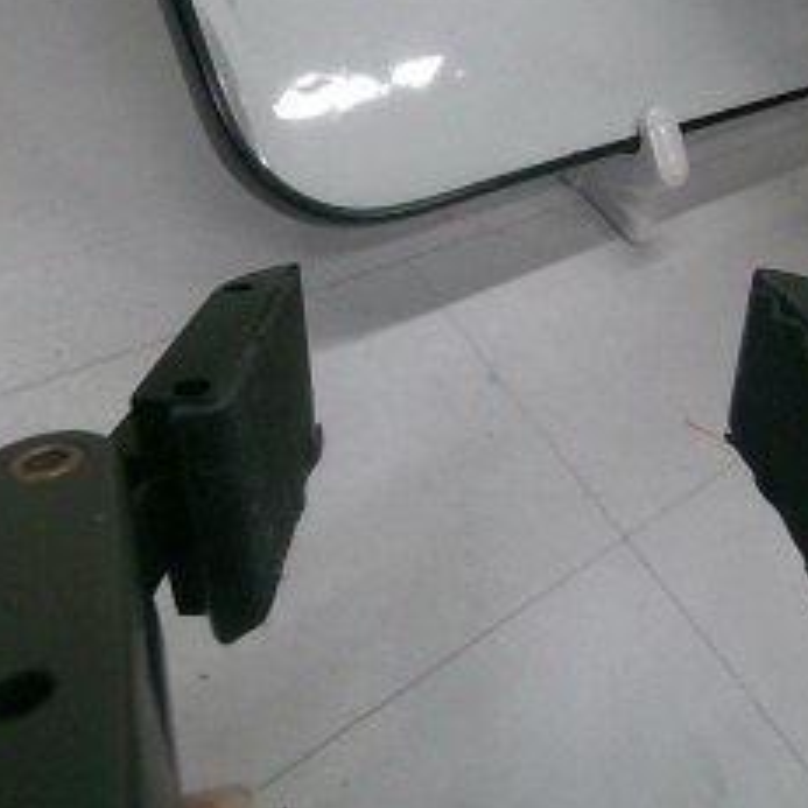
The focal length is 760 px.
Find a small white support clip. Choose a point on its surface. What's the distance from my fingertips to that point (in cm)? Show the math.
Where the fingertips would meet: pixel (512, 362), depth ≈ 10.8 cm
Small white support clip: pixel (620, 183), depth ≈ 22.3 cm
Forward = object depth - fingertip depth = 22.3 - 10.8 = 11.5 cm
Right of the fingertips ≈ 3.7 cm
Down from the fingertips ≈ -5.8 cm
Total distance = √(forward² + right² + down²) = √(11.5² + 3.7² + (-5.8)²) = 13.4 cm
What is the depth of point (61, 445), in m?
0.077
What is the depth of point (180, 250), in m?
0.187
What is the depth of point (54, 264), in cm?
17.5
